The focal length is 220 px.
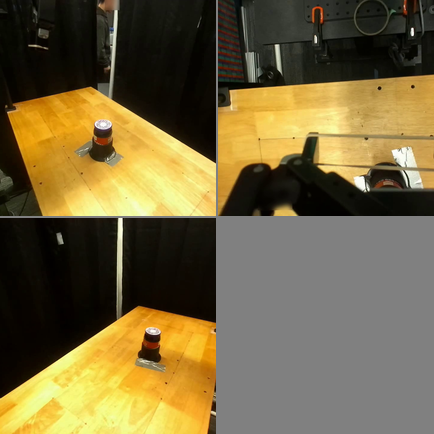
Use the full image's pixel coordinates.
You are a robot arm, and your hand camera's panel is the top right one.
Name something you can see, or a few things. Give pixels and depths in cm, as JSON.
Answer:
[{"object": "jar", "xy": [387, 181], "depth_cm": 47.3}, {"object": "bench", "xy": [278, 120], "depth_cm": 61.4}]

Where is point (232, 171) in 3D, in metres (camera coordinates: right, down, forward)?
(-0.274, 0.188, 0.659)

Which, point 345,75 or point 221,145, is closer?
point 221,145

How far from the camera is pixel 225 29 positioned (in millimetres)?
1281

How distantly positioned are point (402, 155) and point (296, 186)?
1.609 ft

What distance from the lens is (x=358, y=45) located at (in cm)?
122.1

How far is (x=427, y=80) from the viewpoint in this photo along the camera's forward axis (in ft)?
1.708

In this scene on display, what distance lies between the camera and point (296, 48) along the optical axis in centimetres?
137.5

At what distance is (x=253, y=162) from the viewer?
643 mm

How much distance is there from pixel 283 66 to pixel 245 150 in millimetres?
853

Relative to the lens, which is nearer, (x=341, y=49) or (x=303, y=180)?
(x=303, y=180)

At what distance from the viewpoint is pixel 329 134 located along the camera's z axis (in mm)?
583

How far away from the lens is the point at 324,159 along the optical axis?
0.597 metres

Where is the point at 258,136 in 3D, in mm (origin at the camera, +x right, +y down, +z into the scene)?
(-190, 80, 632)

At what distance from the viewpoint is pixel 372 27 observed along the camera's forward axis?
0.647 meters

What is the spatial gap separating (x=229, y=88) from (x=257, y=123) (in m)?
0.140

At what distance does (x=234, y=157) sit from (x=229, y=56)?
831 millimetres

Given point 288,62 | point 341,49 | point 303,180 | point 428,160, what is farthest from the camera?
point 288,62
